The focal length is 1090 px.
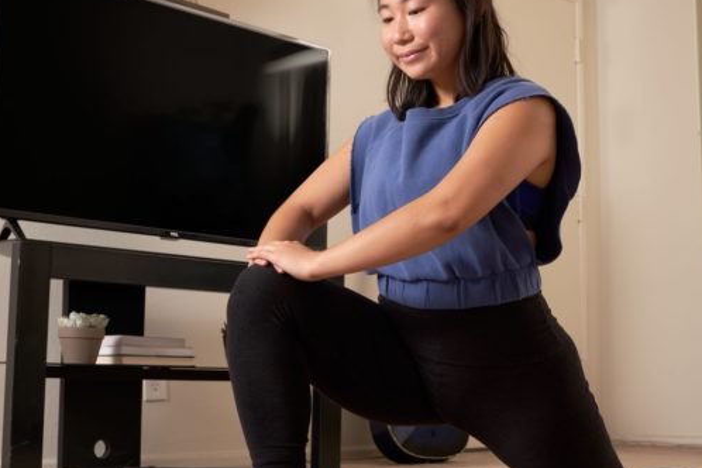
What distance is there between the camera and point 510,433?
150cm

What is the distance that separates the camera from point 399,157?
5.20ft

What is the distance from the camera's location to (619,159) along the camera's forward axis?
5.39 m

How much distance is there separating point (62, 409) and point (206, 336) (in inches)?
33.8

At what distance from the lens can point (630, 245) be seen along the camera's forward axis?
5.28 metres

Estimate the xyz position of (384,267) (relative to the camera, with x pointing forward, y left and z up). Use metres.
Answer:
(1.51, -0.05, -0.05)

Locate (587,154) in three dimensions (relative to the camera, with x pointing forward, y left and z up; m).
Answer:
(5.43, -1.19, 0.40)

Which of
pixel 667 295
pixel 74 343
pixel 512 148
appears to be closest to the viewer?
pixel 512 148

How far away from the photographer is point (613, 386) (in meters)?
5.26

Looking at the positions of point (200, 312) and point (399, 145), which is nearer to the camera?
point (399, 145)

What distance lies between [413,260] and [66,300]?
1689 millimetres

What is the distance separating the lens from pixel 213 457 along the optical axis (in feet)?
12.0

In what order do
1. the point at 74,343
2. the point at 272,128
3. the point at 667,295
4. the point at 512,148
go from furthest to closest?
the point at 667,295 > the point at 272,128 > the point at 74,343 > the point at 512,148

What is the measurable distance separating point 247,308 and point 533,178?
449 millimetres

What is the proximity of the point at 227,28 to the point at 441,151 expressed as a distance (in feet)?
5.94

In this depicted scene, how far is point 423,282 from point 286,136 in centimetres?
186

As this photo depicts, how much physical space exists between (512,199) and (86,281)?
4.92 feet

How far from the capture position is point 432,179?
1.54m

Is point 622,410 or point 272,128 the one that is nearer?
point 272,128

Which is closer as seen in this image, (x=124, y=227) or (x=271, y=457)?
(x=271, y=457)

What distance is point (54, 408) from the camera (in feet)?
10.7

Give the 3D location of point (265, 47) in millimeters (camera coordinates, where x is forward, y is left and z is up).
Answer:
(3307, 254, 562)

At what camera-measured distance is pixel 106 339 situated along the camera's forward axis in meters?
2.78
